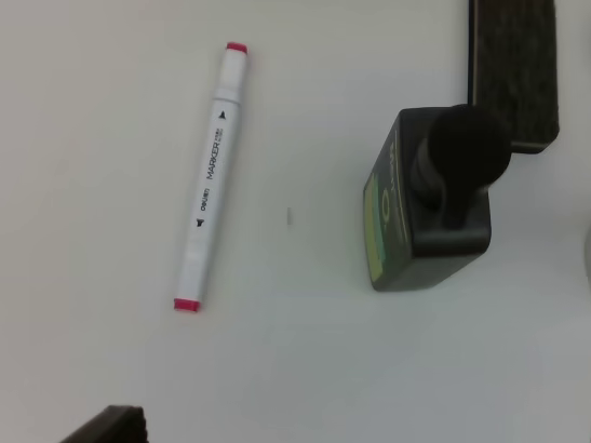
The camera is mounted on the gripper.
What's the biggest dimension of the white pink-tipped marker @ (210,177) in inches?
5.9 inches
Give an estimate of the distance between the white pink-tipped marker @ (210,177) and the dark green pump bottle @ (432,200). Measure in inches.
5.8 inches
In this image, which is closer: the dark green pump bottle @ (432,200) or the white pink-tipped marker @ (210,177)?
The dark green pump bottle
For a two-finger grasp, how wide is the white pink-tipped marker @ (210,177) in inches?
0.6 inches
